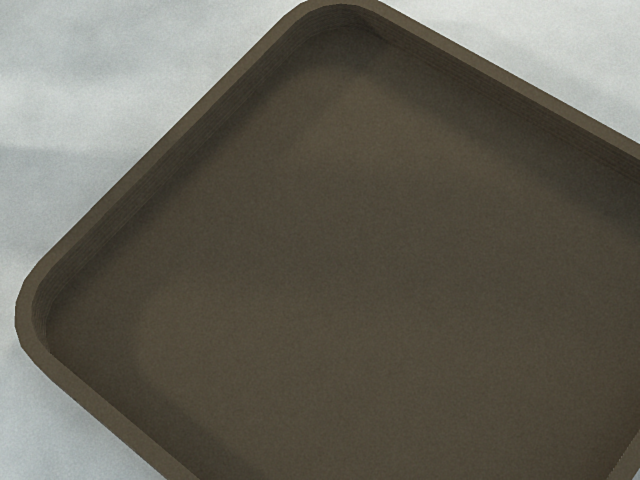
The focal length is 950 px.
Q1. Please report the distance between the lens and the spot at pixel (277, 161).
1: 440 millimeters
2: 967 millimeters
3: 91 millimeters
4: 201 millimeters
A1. 1

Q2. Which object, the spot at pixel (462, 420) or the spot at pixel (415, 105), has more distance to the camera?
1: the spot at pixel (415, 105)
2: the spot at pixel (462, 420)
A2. 1

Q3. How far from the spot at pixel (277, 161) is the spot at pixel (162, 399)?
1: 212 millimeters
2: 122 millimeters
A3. 2

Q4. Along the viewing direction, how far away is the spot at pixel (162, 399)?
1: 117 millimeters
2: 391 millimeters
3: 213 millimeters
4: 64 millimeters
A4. 2

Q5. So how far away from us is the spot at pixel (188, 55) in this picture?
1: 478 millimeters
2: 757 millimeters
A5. 1

